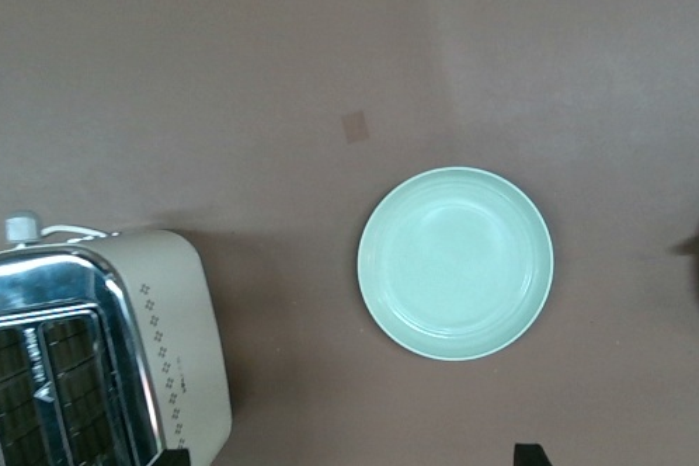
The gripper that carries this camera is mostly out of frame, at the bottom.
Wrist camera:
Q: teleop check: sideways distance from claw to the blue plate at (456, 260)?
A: 0.079 metres to the right
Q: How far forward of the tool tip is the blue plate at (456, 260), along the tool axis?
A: 0.406 metres
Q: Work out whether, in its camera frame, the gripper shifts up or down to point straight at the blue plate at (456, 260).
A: Up
